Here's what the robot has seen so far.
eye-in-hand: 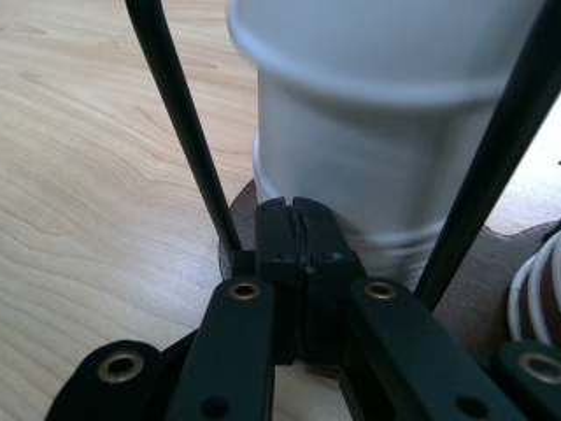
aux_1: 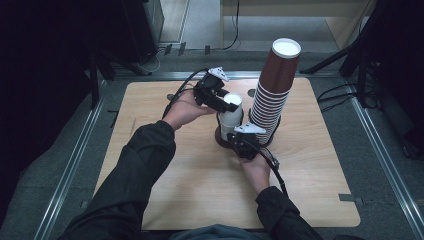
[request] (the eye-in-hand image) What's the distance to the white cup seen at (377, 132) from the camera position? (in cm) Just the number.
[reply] 7
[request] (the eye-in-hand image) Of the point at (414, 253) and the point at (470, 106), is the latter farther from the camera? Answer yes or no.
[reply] No
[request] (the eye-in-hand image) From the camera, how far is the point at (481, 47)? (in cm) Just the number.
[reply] 6
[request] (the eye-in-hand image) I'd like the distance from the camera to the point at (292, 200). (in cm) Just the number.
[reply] 10
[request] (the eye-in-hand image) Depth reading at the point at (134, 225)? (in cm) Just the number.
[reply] 18
